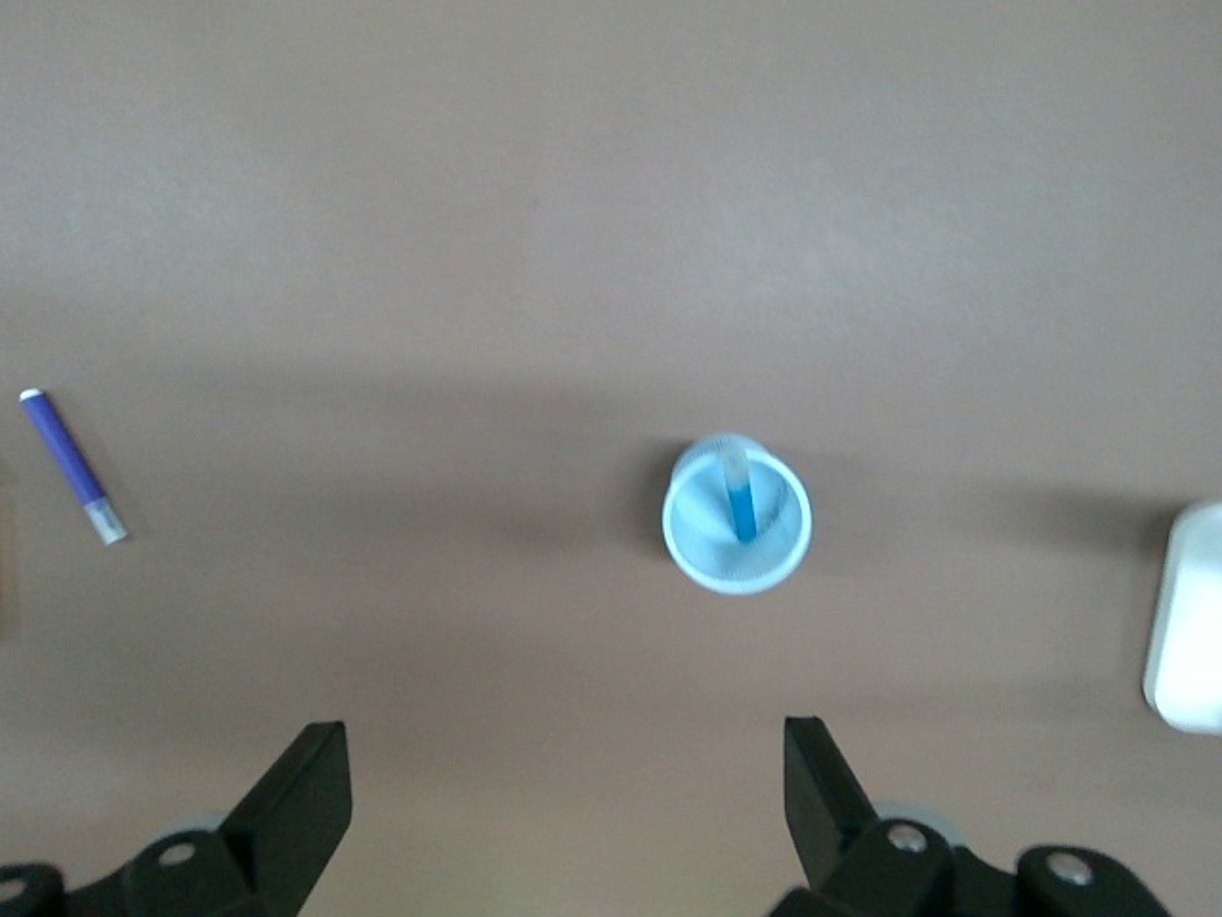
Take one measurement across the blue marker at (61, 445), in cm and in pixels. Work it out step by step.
Real size ≈ 13.0 cm
Edges: (29, 391), (117, 539)
Size in pixels = √((117 − 29)² + (539 − 391)²) = 172 px
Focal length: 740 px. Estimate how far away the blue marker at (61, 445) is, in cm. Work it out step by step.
Depth = focal length × real size ÷ size in pixels = 740 × 13.0 ÷ 172 = 55.9 cm
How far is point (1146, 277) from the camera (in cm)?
49.5
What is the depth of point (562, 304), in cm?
53.1
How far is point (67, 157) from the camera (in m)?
0.538
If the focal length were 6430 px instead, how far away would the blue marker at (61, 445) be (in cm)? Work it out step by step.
Depth = focal length × real size ÷ size in pixels = 6430 × 13.0 ÷ 172 = 486.0 cm
